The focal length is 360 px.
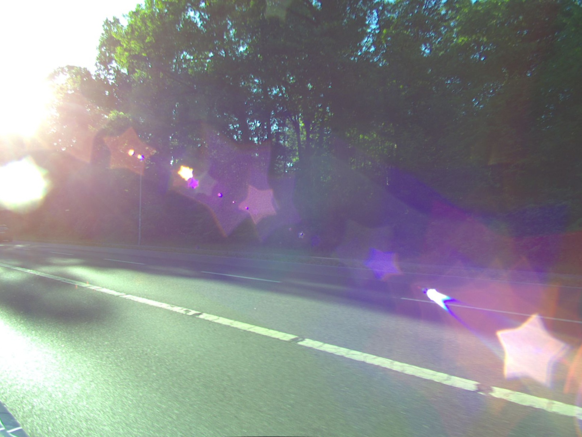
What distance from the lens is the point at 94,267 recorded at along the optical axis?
39.4 ft

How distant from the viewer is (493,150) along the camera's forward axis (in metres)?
16.8

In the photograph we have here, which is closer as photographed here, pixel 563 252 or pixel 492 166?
pixel 563 252

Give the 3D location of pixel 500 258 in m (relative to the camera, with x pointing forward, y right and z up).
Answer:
(12.95, 7.24, -1.35)

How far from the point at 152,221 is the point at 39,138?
65.4ft

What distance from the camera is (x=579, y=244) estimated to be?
491 inches

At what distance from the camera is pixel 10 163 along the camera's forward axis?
49.1 m

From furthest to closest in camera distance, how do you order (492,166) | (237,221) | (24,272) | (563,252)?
(237,221), (492,166), (563,252), (24,272)

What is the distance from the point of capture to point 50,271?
11.0 meters

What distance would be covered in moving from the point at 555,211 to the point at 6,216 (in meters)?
58.5

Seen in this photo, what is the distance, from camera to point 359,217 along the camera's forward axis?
17.3 m

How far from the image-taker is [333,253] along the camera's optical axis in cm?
1744

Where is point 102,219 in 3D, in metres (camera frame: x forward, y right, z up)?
(34.16, -18.26, -0.07)

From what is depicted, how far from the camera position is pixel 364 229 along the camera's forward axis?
58.7ft

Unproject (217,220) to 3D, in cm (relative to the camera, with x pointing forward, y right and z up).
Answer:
(2443, -502, -13)

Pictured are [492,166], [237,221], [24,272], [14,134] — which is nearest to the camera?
[24,272]

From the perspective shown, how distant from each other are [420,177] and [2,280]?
16046 mm

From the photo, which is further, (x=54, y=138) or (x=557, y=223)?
(x=54, y=138)

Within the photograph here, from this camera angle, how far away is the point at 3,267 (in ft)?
40.5

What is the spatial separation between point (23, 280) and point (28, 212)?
4470 cm

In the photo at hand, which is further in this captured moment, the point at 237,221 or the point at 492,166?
the point at 237,221

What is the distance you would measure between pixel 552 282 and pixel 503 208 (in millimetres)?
7498

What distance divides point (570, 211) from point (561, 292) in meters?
7.25
